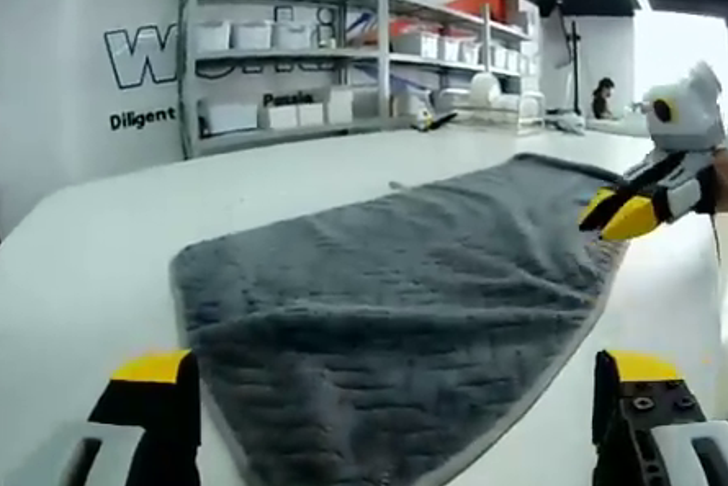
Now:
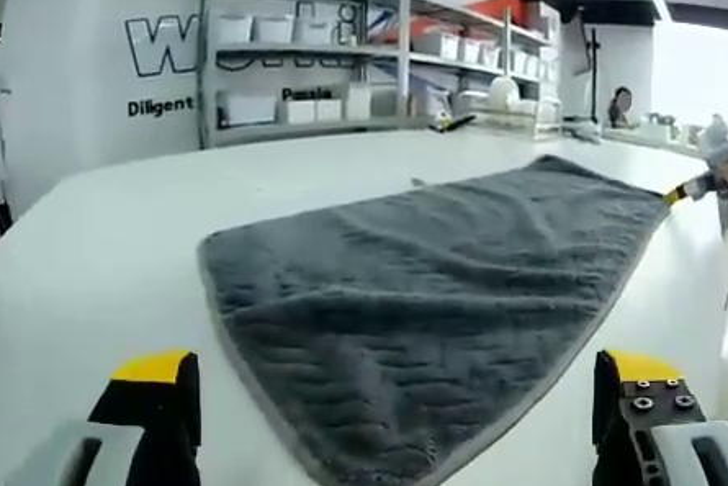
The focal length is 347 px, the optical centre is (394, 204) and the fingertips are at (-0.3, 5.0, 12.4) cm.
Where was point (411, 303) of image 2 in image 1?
[377, 319]
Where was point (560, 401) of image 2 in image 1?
[549, 411]
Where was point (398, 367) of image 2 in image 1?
[360, 389]
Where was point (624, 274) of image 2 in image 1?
[609, 274]
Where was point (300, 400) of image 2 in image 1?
[256, 424]
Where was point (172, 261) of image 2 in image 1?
[148, 276]
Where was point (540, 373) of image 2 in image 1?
[515, 396]
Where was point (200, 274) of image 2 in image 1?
[171, 290]
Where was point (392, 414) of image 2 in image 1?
[348, 442]
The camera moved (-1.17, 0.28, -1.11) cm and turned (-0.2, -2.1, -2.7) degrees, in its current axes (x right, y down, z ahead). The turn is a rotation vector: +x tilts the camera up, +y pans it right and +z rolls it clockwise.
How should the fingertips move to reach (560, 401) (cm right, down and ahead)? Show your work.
Match in image 1: (549, 411)
Lens distortion: too large to triangulate
Estimated depth: about 14.8 cm
Right of the camera: about 8.9 cm
Down from the camera: about 10.5 cm
Offset = (right, down, depth) - fingertips = (8.9, 10.5, 14.8) - (-0.3, 5.0, 12.4) = (9.2, 5.5, 2.4) cm
Between the fingers? no
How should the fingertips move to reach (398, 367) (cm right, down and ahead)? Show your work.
Match in image 1: (360, 389)
Lens distortion: too large to triangulate
Estimated depth: about 17.5 cm
Right of the camera: about 0.2 cm
Down from the camera: about 8.9 cm
Offset = (right, down, depth) - fingertips = (0.2, 8.9, 17.5) - (-0.3, 5.0, 12.4) = (0.5, 3.9, 5.1) cm
Between the fingers? no
